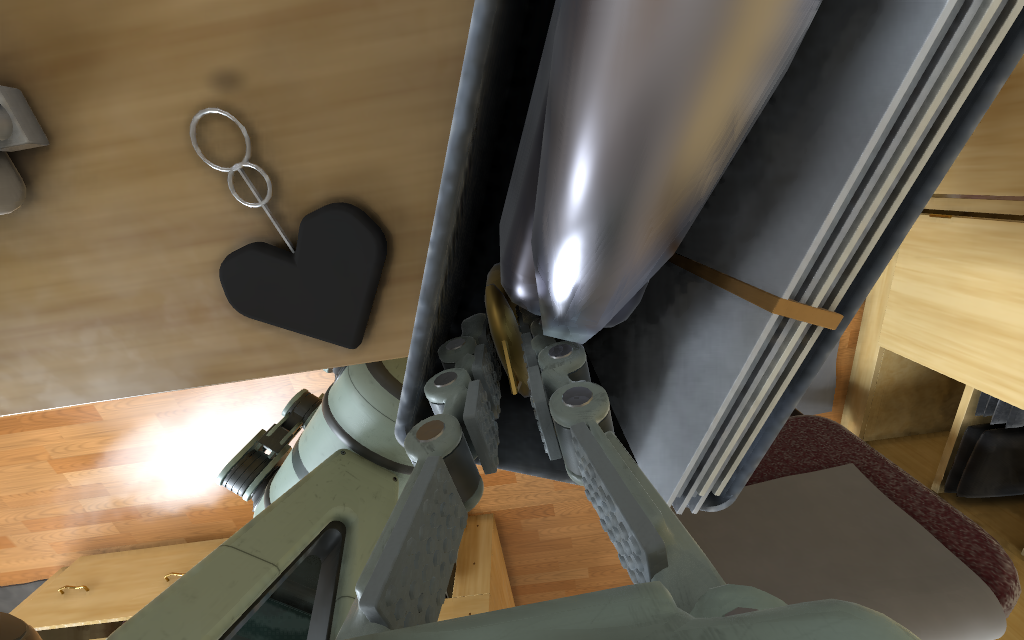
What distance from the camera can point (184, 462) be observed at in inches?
53.36

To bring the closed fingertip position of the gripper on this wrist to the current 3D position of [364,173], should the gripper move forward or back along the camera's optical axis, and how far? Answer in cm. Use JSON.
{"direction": "forward", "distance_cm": 7.9}

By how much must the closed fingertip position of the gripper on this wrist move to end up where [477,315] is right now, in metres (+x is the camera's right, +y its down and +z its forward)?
(-0.014, -0.014, 0.008)

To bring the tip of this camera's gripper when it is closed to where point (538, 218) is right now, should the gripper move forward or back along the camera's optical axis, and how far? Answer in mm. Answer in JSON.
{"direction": "back", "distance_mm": 50}

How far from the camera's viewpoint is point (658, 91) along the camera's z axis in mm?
71

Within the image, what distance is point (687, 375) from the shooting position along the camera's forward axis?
0.377 ft

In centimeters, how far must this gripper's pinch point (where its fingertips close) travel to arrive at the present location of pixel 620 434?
6.6

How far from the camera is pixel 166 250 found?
0.24m

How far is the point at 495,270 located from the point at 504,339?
56 mm

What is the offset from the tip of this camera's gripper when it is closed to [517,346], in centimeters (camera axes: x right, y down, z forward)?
(0.3, -0.1, -0.5)

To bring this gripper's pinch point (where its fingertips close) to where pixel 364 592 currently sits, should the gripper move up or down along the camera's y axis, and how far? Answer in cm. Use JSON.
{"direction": "down", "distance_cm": 3.4}

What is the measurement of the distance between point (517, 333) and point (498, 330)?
0.46 inches

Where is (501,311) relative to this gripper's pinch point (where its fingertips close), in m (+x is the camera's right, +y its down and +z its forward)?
(-0.003, -0.015, -0.011)

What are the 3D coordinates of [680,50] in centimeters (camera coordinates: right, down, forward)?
(3.1, -5.0, 6.8)

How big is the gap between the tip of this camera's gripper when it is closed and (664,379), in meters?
0.06

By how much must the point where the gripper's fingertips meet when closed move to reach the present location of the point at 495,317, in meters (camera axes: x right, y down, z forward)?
(-0.005, -0.013, -0.013)

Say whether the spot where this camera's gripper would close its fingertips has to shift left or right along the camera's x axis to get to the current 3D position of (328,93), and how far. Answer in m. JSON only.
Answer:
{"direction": "left", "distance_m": 0.107}

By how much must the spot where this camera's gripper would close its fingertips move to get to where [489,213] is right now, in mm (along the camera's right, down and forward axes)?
(-14, -80, 83)

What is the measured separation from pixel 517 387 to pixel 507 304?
3.3cm

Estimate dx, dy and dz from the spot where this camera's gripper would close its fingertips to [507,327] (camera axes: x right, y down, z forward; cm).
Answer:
(-0.1, -0.9, -1.0)
